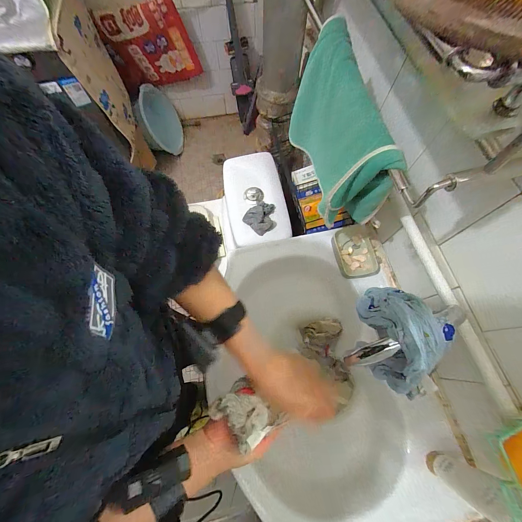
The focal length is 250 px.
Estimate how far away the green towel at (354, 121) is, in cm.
43.9
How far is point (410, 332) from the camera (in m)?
0.288
